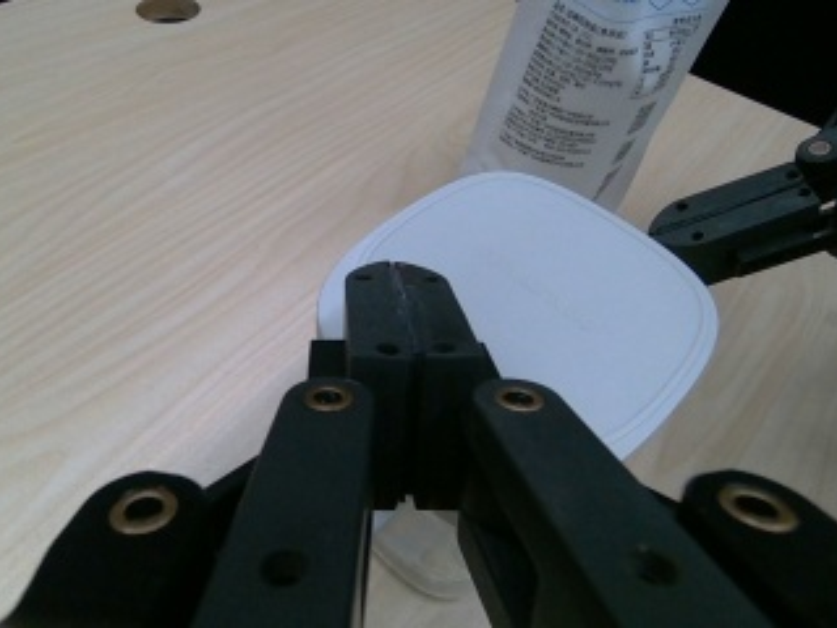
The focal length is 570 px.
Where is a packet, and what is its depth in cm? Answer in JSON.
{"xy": [597, 56], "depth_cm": 21.8}
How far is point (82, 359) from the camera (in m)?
0.24
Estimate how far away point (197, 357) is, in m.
0.24
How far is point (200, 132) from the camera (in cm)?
34.2
